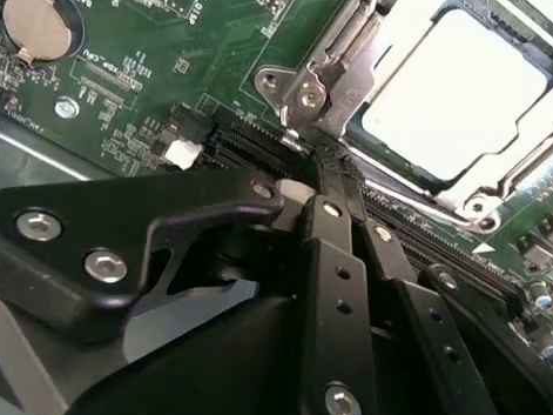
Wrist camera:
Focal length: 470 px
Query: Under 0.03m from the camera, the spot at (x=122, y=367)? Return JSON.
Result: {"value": false}
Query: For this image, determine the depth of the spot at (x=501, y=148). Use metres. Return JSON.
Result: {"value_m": 0.143}
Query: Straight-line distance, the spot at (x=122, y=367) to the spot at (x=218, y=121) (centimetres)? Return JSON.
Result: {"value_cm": 9.8}
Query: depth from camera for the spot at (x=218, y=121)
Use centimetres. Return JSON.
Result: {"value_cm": 14.9}
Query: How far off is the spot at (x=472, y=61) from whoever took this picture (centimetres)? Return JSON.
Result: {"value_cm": 12.7}
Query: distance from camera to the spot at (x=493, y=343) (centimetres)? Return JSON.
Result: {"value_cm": 9.8}
